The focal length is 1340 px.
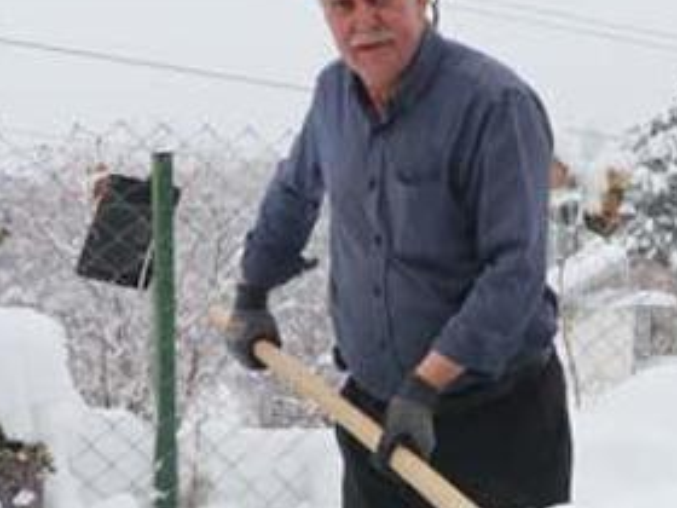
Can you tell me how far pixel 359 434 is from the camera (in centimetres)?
243

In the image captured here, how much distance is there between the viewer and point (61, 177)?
22.8ft

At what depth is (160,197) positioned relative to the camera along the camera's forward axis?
4.53m

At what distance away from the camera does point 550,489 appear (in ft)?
8.17

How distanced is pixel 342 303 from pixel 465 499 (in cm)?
54

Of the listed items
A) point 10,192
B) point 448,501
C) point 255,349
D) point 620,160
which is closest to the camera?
point 448,501

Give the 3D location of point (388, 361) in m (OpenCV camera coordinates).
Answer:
(0.09, 0.20, 2.52)

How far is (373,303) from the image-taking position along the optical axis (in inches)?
99.6

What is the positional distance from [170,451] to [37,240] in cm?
665

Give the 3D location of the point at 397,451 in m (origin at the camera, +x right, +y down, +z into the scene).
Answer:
(0.10, 0.34, 2.28)

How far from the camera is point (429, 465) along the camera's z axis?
241cm

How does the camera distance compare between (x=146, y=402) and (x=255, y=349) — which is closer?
(x=255, y=349)

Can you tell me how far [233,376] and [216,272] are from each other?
170 inches

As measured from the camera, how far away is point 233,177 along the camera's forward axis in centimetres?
658

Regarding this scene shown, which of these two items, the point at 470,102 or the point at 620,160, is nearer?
the point at 470,102

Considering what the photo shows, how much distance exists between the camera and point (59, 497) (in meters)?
3.83

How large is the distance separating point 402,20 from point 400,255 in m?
0.41

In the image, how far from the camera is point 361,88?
8.36ft

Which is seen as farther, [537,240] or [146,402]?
[146,402]

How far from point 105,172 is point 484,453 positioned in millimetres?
2644

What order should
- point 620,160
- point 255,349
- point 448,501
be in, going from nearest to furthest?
point 448,501, point 255,349, point 620,160

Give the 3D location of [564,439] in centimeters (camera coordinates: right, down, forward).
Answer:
(43, 35, 253)

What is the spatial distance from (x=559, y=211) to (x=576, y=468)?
6.56 feet
